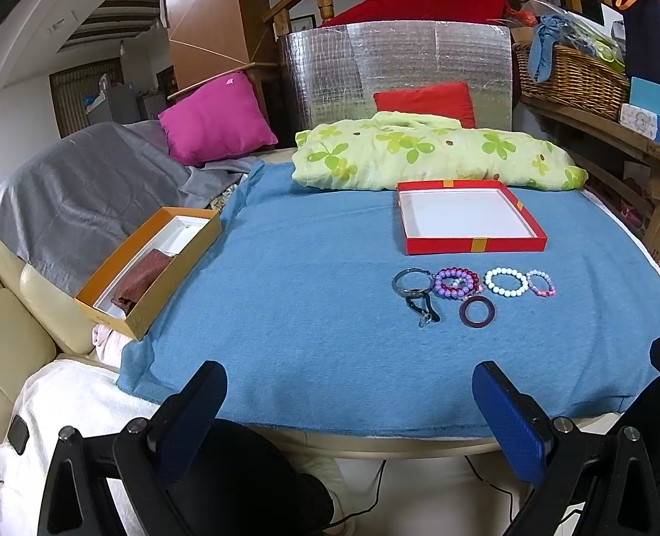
Of the pair the green clover-print pillow located at x=432, y=153 and the orange box located at x=152, y=270, the one farther out is the green clover-print pillow.
Looking through the camera, the blue cloth located at x=300, y=287 is about 465mm away.
Judging by eye, the magenta cushion located at x=215, y=117 is 877mm from the camera.
The camera's distance to the spot at pixel x=570, y=406 comes out to 269mm.
Between the spot at pixel x=368, y=215 and the spot at pixel x=256, y=340, the one lying at greater depth is the spot at pixel x=368, y=215.
